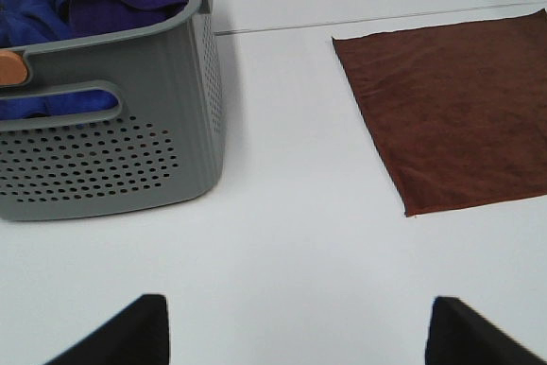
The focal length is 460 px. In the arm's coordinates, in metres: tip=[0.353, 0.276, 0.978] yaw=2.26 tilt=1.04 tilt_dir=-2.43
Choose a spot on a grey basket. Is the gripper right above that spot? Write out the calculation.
Grey basket: at (149, 151)
Where the gripper would land: below the picture
Gap right in the picture ≈ -0.133 m
Gap up in the picture ≈ 0.242 m
Picture right, in the arm's axes = (cos(yaw), sin(yaw)) = (cos(2.26), sin(2.26)) = (-0.636, 0.772)
Picture up, in the arm's axes = (-sin(yaw), cos(yaw)) = (-0.772, -0.636)
Move = gap right × picture right + gap up × picture up = -0.133 × (-0.636, 0.772) + 0.242 × (-0.772, -0.636) = (-0.102, -0.257) m
New position = tip + move = (0.353, 0.276) + (-0.102, -0.257) = (0.251, 0.019) m
Length of the move = √((-0.102)² + (-0.257)²) = 0.277 m
Lined up (within 0.02 m)? 0.277 ≥ 0.02, so no
